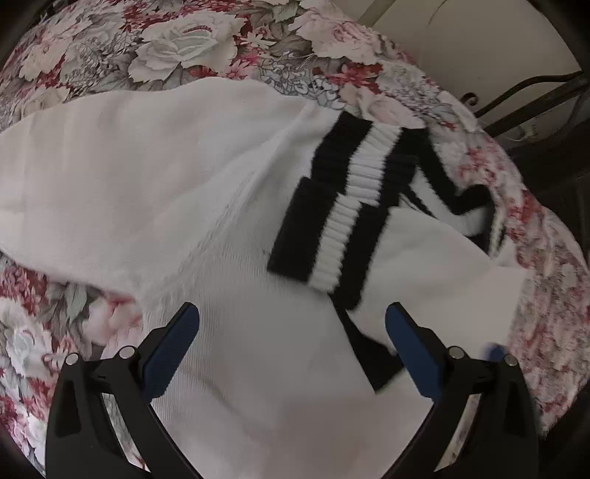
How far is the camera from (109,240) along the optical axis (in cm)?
10.9

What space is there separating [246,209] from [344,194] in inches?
2.53

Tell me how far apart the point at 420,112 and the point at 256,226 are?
0.191m

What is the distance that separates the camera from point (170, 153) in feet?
0.400

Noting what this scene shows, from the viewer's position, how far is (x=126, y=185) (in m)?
0.113

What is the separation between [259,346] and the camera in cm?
12.9

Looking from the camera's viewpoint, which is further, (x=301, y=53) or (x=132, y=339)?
(x=301, y=53)

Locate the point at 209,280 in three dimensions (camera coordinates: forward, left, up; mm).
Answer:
(125, 48, -23)

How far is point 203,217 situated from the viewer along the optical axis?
12.7 cm

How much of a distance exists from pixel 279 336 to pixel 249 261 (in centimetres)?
5.1

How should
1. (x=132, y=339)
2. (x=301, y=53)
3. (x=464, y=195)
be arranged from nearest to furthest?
(x=132, y=339) < (x=301, y=53) < (x=464, y=195)

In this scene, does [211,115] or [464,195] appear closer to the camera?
[211,115]

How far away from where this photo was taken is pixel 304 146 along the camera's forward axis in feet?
0.460

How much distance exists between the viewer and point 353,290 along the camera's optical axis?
14.6 centimetres

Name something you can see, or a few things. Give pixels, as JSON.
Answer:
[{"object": "floral bedspread", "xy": [155, 48]}]

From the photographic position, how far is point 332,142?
0.472 ft

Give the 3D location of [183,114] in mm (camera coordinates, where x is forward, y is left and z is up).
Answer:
(124, 74, 87)

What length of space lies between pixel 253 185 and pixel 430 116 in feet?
0.621
